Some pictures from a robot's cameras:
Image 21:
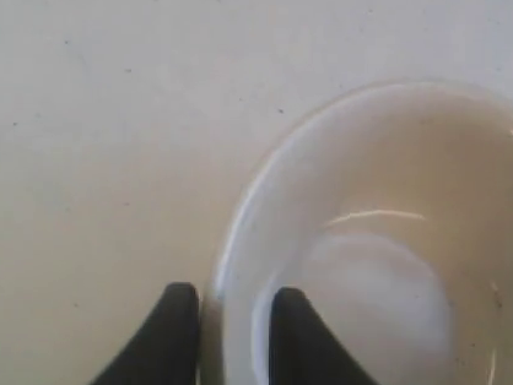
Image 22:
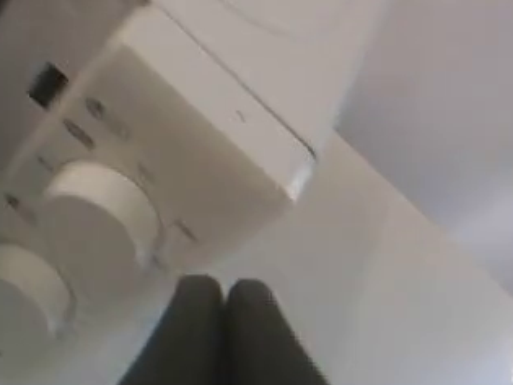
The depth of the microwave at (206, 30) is 11.5 inches.
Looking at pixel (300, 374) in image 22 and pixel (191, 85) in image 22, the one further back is pixel (191, 85) in image 22.
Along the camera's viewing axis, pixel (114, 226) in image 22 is 11.6 inches out.
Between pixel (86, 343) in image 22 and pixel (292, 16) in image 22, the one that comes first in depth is pixel (292, 16) in image 22.
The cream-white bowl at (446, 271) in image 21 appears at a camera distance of 6.8 inches.
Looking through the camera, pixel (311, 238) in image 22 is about 26.2 inches away.
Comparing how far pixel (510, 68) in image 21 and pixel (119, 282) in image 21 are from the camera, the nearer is pixel (119, 282) in image 21.
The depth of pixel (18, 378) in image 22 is 17.5 inches.
